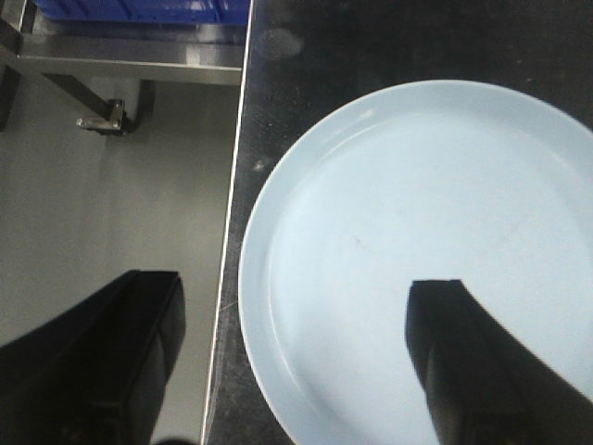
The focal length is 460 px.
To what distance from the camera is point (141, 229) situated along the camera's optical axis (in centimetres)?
109.5

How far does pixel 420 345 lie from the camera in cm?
10.1

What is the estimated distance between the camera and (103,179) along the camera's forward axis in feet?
3.702

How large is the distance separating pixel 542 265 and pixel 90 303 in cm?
20.2

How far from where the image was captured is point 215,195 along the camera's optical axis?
3.603ft

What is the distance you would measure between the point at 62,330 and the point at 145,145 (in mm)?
1114

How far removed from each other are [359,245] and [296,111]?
78 mm

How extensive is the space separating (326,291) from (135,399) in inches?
5.74

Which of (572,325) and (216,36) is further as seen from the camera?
(216,36)

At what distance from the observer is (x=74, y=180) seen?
113.4 centimetres

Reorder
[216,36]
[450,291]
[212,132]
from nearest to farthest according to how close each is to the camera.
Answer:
[450,291], [216,36], [212,132]

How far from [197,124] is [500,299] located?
1006mm

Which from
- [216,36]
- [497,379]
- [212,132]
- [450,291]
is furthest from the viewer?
[212,132]

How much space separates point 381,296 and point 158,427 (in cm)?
90.1

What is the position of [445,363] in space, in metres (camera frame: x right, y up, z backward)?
(0.029, -0.030, -0.085)

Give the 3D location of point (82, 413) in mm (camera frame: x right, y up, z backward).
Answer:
(-33, -34, -74)

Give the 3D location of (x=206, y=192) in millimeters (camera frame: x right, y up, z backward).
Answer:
(-192, 19, -1102)

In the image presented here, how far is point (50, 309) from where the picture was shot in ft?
3.514

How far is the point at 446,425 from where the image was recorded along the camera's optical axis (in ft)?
0.274

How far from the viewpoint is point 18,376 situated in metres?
0.070

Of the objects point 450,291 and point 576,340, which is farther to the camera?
point 576,340

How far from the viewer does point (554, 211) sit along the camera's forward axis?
0.223 metres

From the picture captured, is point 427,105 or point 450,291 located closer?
point 450,291
